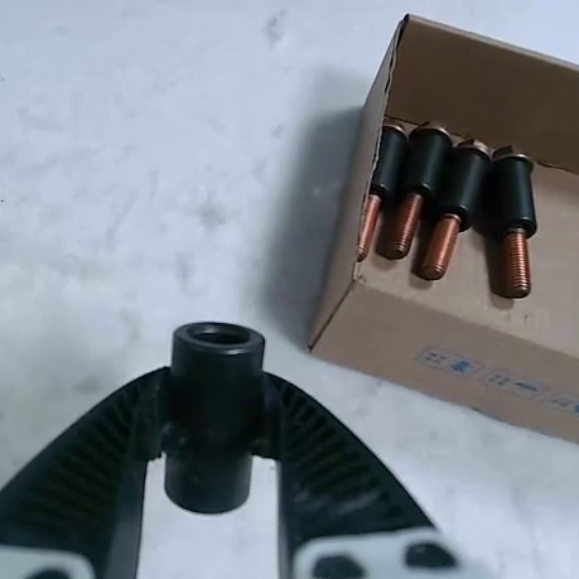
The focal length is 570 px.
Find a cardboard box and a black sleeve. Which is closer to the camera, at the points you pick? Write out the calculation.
Cardboard box: pixel (485, 347), depth ≈ 17.7 cm
Black sleeve: pixel (216, 410), depth ≈ 12.3 cm
Depths: 12.3 < 17.7
Answer: black sleeve
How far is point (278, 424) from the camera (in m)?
0.118
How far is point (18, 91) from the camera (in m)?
0.262
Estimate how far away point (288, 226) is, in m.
0.243
